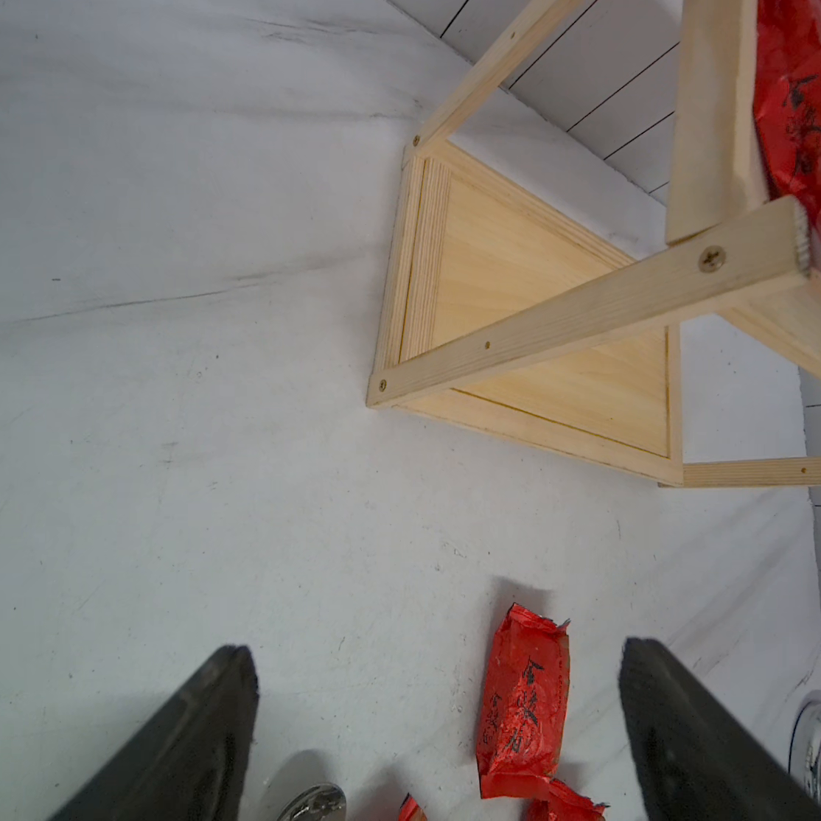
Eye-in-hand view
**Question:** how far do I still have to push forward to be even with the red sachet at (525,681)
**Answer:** It's 12.8 centimetres.

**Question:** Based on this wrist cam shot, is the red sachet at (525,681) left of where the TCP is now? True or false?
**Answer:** False

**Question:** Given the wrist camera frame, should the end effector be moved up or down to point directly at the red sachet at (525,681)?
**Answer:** Needs to go down.

